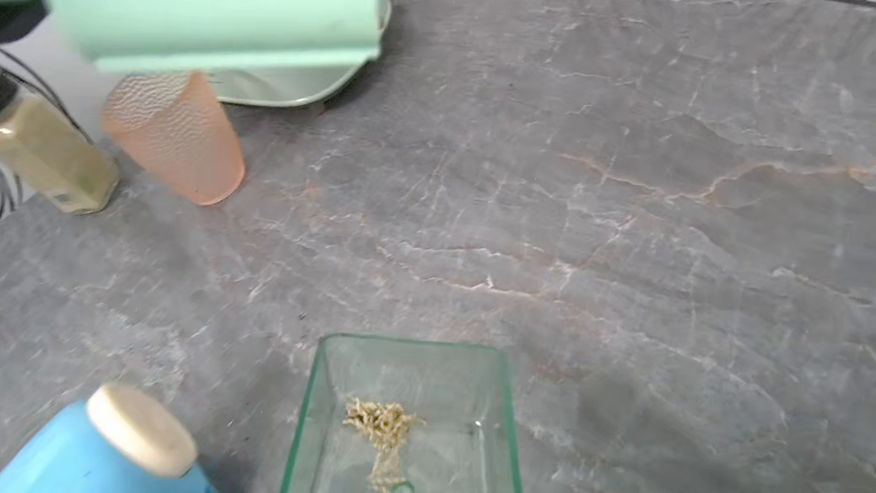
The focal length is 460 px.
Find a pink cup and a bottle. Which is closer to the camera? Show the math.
Pink cup: at (177, 138), depth ≈ 30.0 cm
Bottle: at (41, 143), depth ≈ 34.6 cm
Depths: 30.0 < 34.6
Closer to the camera: pink cup
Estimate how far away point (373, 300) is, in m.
0.267
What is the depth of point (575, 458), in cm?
19.5
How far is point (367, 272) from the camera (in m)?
0.279
